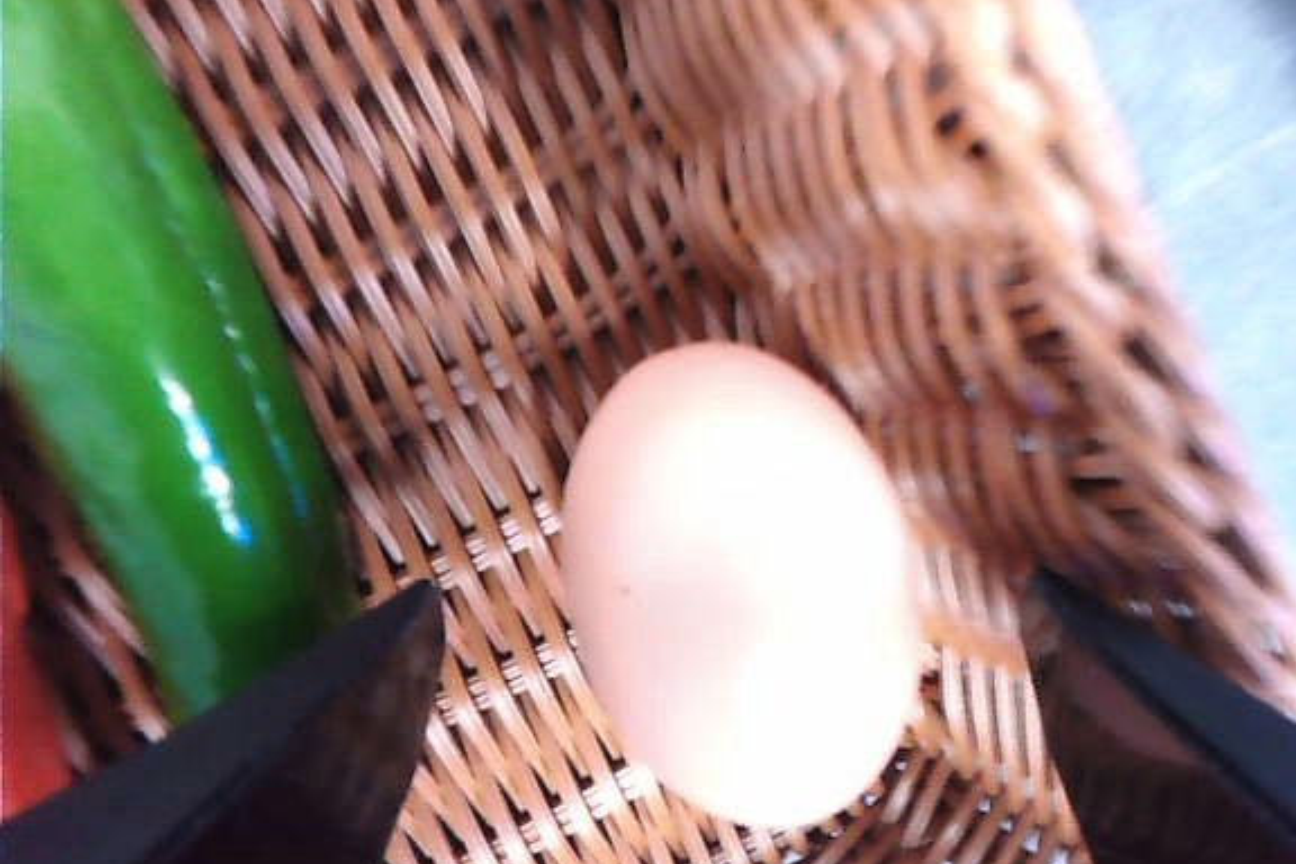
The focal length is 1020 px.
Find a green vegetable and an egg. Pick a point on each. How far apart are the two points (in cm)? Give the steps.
Green vegetable: pixel (147, 379), depth ≈ 11.0 cm
Egg: pixel (739, 581), depth ≈ 11.9 cm
Gap across the image ≈ 6.7 cm
Depth gap = 11.9 - 11.0 = 0.9 cm
Distance = sqrt(gap across the image^2 + depth gap^2) = sqrt(6.7^2 + 0.9^2) = 6.8 cm
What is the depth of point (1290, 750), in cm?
8.3
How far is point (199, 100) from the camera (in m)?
0.135
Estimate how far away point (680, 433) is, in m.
0.123
